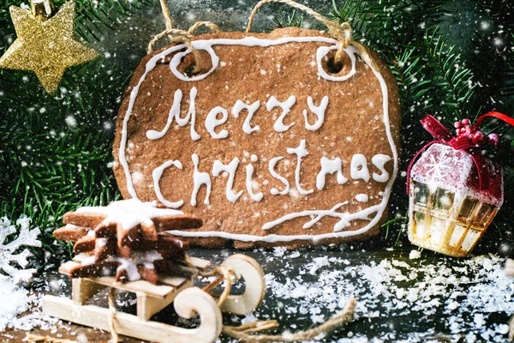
**Give your best guess for how wide the red bow on ornament at (463, 141) is. Use inches. Tell me briefly.**
Maybe 2.5 inches.

**Looking at the picture, what's the actual width of the snow-dusted cookie at (262, 139)? Use inches. Tell me briefly.**
Approximately 7.5 inches.

**Give me the range from the camera to the red bow on ornament at (463, 141). Use inches. Tell me briefly.**
Somewhere near 20.9 inches.

